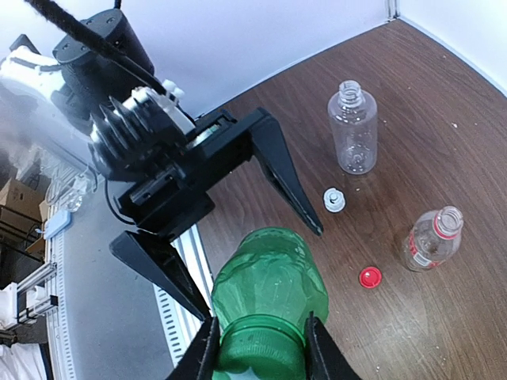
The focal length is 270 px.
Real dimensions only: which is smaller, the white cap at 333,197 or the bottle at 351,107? The white cap.
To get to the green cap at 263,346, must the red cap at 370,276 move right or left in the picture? Left.
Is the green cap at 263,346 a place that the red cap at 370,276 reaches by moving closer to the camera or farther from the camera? Closer.
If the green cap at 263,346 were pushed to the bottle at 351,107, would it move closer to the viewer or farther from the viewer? Farther.
